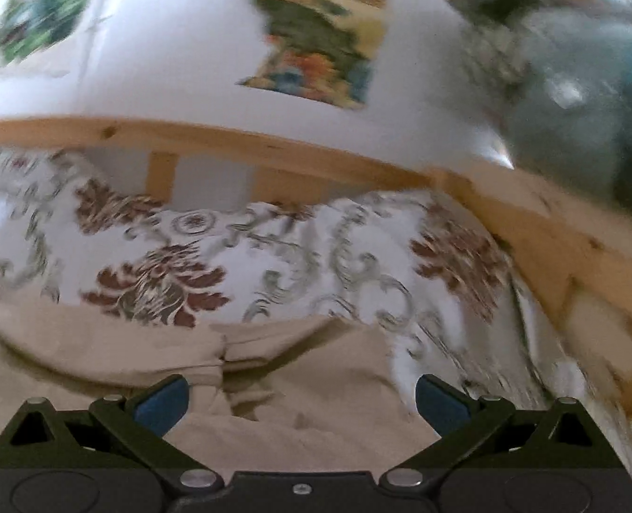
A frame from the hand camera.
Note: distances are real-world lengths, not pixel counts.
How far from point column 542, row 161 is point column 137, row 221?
About 23.5 inches.
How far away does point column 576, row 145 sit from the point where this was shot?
About 13.0 inches.
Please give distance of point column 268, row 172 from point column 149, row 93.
About 11.1 inches.
